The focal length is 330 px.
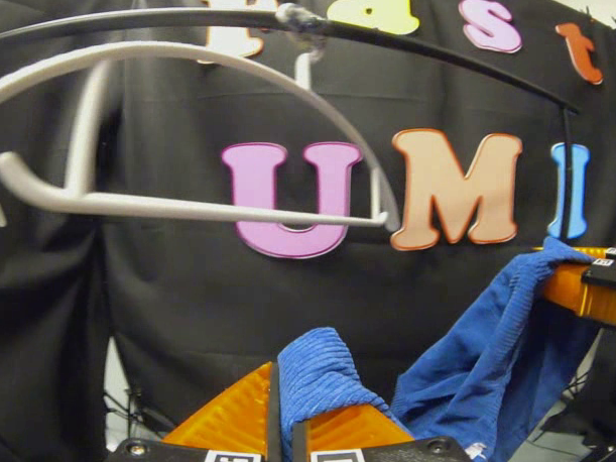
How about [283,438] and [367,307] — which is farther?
[367,307]

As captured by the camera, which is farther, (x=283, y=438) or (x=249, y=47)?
(x=249, y=47)

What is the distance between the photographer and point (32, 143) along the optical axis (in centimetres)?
49.2

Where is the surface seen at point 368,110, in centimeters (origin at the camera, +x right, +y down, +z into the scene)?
(13.5, -29.5, 64.7)

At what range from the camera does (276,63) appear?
67.5 centimetres

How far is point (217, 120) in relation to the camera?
27.84 inches

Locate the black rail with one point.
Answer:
(427,52)

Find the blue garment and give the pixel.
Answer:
(498, 345)

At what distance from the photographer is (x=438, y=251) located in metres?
0.696

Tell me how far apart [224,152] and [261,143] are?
0.097 m

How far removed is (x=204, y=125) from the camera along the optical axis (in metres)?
0.715

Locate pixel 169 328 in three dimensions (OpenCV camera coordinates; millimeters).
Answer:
(-374, 308, 792)

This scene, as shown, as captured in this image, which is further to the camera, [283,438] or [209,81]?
[209,81]

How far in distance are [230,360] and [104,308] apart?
0.399 meters

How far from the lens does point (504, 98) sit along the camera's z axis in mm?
610

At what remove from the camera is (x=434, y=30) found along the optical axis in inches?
23.42

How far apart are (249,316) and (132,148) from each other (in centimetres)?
59.3

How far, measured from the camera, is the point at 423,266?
2.313 feet

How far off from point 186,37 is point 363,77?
0.519m
